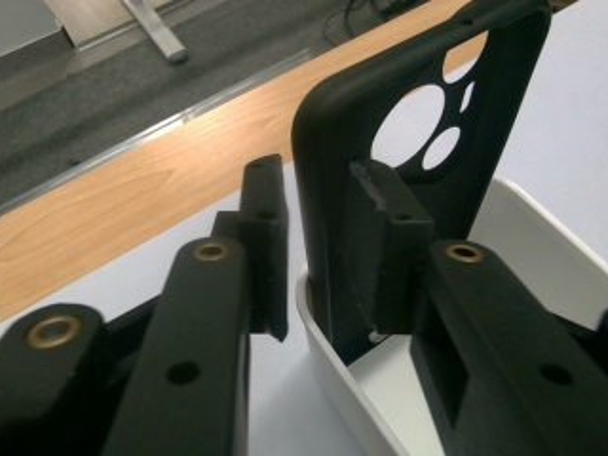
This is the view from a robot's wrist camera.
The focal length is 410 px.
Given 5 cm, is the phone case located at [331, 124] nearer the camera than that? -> No
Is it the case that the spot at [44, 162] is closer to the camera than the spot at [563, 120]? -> No
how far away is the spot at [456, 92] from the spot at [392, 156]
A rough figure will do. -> 16 cm
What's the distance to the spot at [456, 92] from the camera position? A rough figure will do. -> 13 cm
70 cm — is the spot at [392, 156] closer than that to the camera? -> Yes
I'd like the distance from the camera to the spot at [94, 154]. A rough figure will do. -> 118 cm
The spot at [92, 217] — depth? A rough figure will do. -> 30 cm
